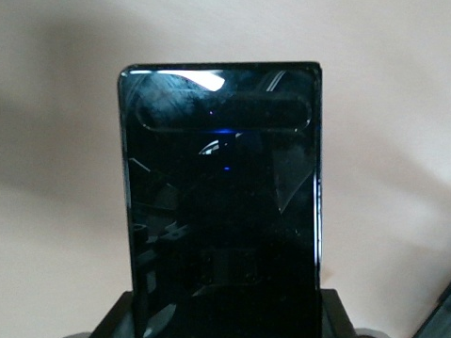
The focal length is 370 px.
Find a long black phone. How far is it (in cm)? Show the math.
Pixel: (223, 234)
Edge pixels: (128, 224), (320, 224)
Size in the image = 320 - 128 = 192 px
True size ≈ 7.0 cm
Distance from the camera = focal length * true size / size in the image = 370 * 7.0 / 192 = 13.5 cm
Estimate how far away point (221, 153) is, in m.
0.13
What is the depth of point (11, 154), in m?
0.24
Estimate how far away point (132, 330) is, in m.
0.14
